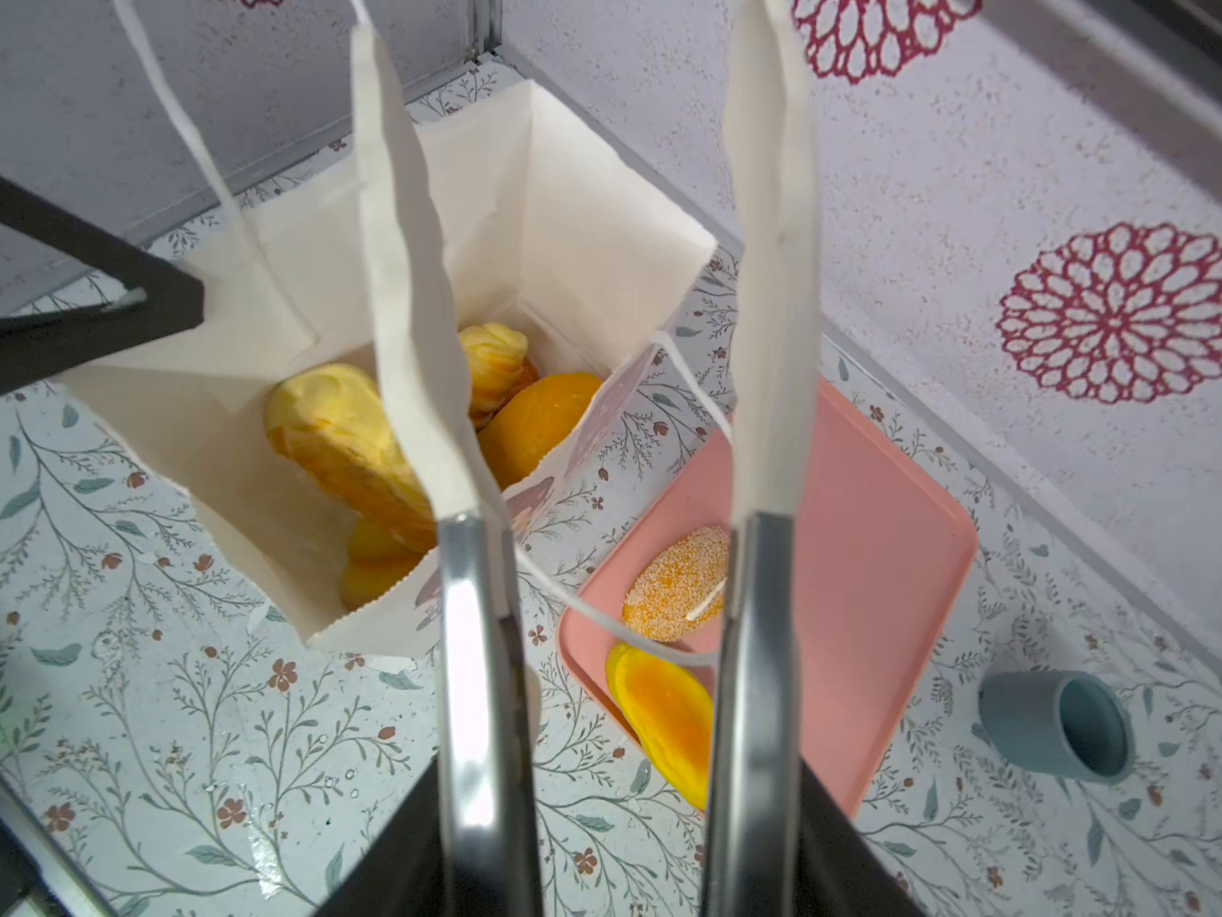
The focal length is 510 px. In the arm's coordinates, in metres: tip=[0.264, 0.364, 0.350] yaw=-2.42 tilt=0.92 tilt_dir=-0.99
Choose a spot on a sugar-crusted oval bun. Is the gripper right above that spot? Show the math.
Sugar-crusted oval bun: at (682, 575)
Going straight down, the gripper lands at: (534, 714)
Offset right in the image ≈ 0.106 m
Offset up in the image ≈ 0.090 m
Image right, in the arm's axes = (cos(yaw), sin(yaw)) = (cos(-2.42), sin(-2.42)) = (-0.751, -0.661)
Image up, in the arm's axes = (-sin(yaw), cos(yaw)) = (0.661, -0.751)
Move = offset right * image right + offset up * image up = 0.106 * (-0.751, -0.661) + 0.090 * (0.661, -0.751) = (-0.020, -0.138) m
Goal = tip + move = (0.264, 0.364) + (-0.020, -0.138) = (0.244, 0.226) m
Distance to move = sqrt((-0.020)^2 + (-0.138)^2) = 0.139 m
Lined up (within 0.02 m)? 0.139 >= 0.02, so no
